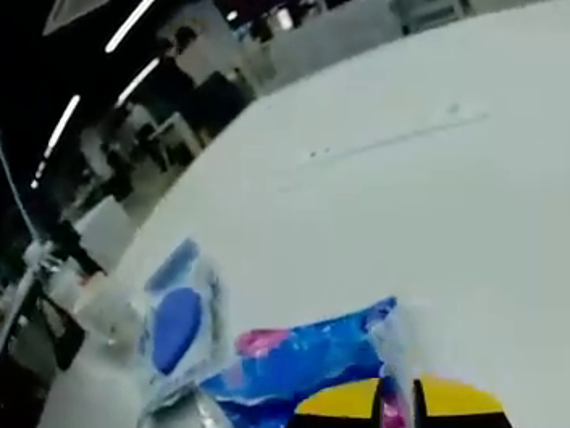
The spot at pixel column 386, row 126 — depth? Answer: 427mm
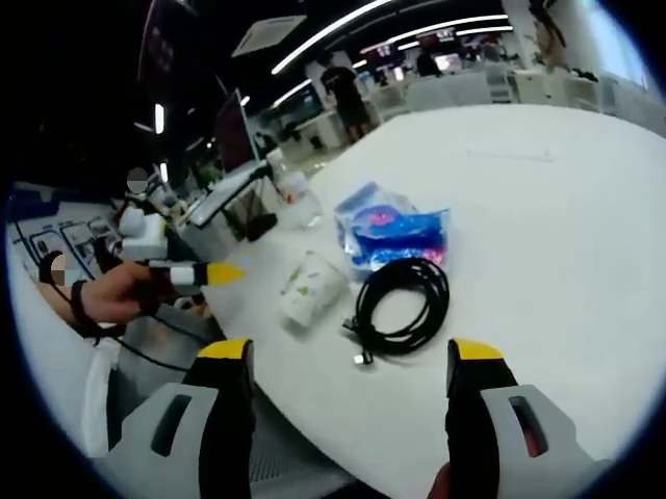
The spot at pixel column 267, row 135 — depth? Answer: 4316mm
